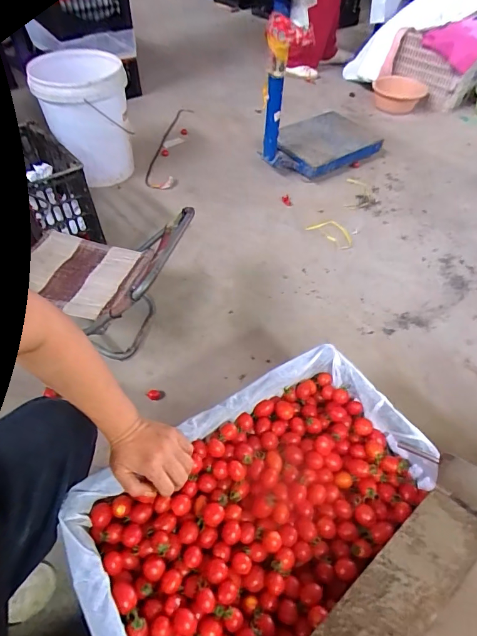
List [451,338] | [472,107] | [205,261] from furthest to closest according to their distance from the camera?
[472,107]
[205,261]
[451,338]

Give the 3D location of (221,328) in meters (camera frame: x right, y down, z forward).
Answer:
(-0.046, 0.028, 1.044)

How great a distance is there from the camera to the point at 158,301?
107.5 cm

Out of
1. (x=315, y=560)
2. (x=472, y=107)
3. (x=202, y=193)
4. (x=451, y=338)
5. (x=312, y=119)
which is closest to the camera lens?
(x=315, y=560)

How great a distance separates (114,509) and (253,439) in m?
0.232

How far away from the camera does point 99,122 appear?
124.7 cm

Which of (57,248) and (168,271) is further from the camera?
(168,271)

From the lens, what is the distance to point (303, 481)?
58.0 centimetres

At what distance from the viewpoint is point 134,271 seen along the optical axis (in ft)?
2.964

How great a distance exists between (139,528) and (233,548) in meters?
0.133

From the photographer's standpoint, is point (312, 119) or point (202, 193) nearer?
point (202, 193)

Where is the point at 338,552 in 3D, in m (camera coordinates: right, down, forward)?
(0.139, 0.327, 0.541)

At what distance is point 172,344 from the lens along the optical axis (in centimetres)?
100.9

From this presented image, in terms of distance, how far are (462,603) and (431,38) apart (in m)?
2.161

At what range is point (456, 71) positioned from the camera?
1.900 meters

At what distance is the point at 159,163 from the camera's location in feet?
5.096

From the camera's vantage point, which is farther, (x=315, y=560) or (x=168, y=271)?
(x=168, y=271)

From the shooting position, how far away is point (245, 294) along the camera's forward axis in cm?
113.1

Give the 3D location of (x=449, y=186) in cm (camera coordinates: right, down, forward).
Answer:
(86.6, -54.0, 159.0)

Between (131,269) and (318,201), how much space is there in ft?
2.604

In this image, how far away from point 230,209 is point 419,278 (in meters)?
0.678

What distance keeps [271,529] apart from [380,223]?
3.796ft

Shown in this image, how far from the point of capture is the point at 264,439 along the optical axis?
627 millimetres
